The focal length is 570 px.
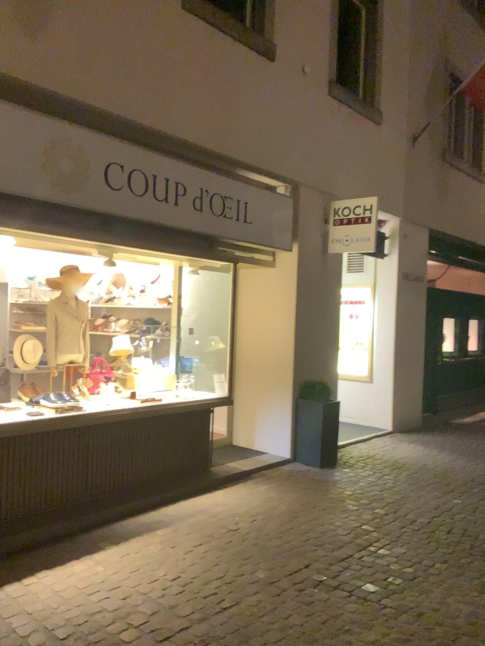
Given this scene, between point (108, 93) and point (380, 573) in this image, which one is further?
point (108, 93)

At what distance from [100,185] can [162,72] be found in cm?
113

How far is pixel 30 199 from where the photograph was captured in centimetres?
393

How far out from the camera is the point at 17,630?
9.57 ft

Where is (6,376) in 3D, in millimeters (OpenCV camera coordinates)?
(-1983, 452, 4799)

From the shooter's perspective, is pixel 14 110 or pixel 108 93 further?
pixel 108 93

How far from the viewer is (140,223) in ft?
15.5

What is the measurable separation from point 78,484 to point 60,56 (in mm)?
3249

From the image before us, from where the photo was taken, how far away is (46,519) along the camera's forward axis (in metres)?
4.20

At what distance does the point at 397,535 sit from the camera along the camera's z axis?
4309 mm

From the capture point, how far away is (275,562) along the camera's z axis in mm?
3802

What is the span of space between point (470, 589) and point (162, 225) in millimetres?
3480

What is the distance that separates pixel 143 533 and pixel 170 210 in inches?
103

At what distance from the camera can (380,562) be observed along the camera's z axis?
12.6 feet

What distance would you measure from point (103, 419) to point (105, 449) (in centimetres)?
29

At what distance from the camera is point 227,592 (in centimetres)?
339

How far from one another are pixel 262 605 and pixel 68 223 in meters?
2.92

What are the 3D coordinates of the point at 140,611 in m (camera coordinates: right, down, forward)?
(-0.56, 1.58, 3.14)

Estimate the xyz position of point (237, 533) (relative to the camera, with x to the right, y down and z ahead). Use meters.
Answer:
(-0.03, 1.56, 4.26)

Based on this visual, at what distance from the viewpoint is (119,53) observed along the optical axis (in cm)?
436
